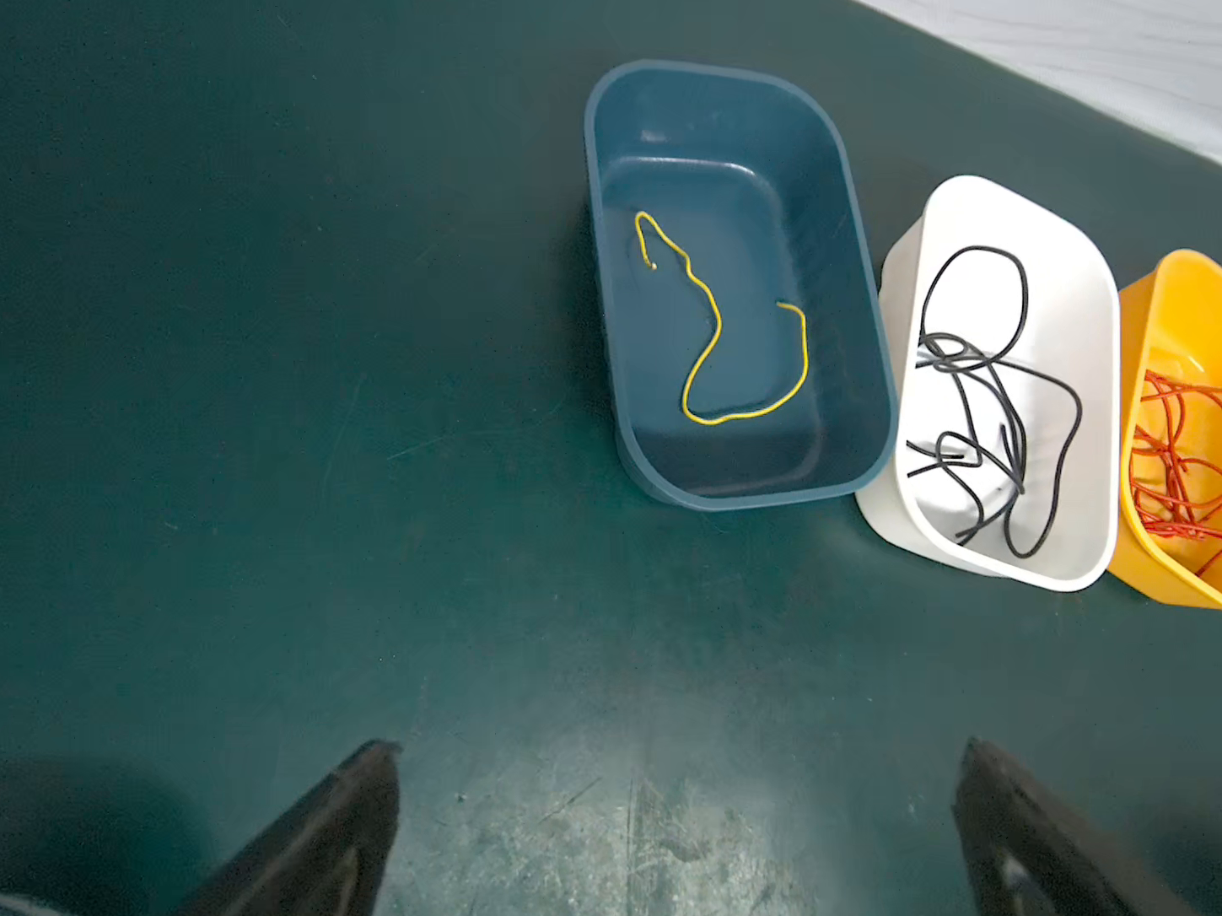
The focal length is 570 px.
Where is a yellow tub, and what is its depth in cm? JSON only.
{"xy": [1203, 331], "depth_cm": 48.1}
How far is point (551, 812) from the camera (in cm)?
29.4
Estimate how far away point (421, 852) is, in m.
0.28
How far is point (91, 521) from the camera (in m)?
0.26
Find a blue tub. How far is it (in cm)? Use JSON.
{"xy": [714, 148], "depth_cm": 38.5}
